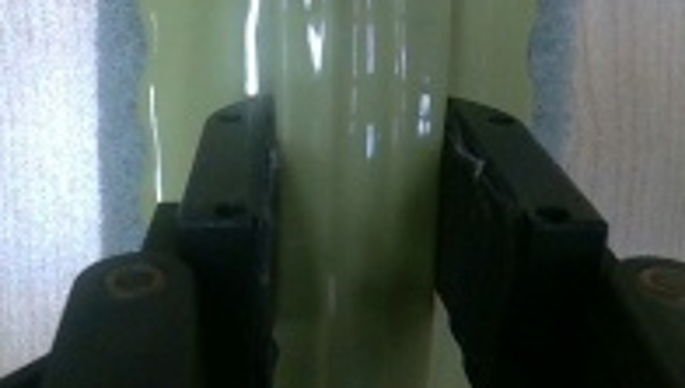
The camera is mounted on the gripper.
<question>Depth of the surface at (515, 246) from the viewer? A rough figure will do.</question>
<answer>8 cm</answer>
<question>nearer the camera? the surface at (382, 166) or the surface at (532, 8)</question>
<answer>The surface at (382, 166)</answer>
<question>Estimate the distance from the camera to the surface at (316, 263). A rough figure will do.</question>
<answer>9 cm</answer>
